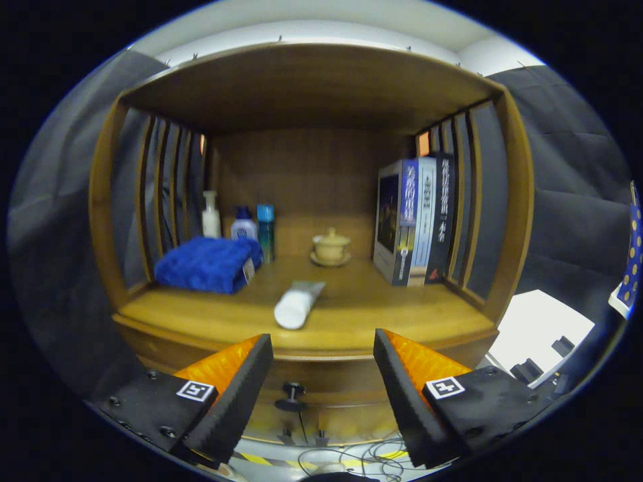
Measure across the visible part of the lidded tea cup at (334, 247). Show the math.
Physical span ≈ 8.6 cm
Endpoints: (312, 247), (349, 247)
Apparent span = 349 − 312 = 37 px
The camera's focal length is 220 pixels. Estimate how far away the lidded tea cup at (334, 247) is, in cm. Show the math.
Depth = focal length × physical span ÷ apparent span = 220 × 8.6 ÷ 37 = 51.1 cm
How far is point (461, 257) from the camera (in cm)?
34.9
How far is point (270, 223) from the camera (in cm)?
51.4
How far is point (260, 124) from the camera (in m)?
0.448
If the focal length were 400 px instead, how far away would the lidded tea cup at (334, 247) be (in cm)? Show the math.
Depth = focal length × physical span ÷ apparent span = 400 × 8.6 ÷ 37 = 93.0 cm
